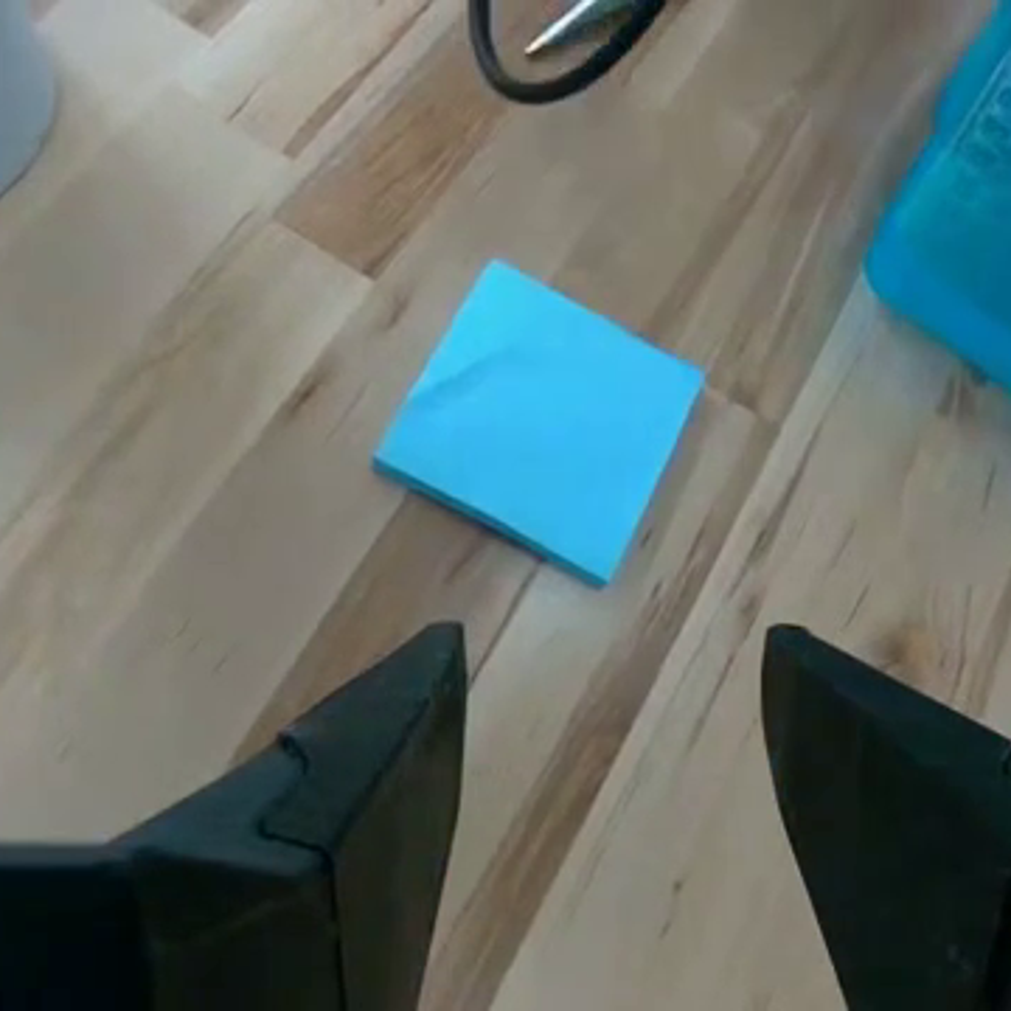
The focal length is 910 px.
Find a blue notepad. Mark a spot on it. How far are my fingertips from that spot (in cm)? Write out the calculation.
Where the fingertips would meet: at (632, 674), depth ~ 11.0 cm
Blue notepad: at (546, 411), depth ~ 27.2 cm
Ahead = object depth - fingertip depth = 27.2 - 11.0 = 16.2 cm
Right of the fingertips ~ -1.1 cm
Down from the fingertips ~ -5.0 cm
Total distance = sqrt(ahead**2 + right**2 + down**2) = sqrt(16.2**2 + (-1.1)**2 + (-5.0)**2) = 17.0 cm
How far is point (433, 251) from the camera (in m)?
0.290
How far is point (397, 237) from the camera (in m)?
0.289
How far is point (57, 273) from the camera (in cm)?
26.2
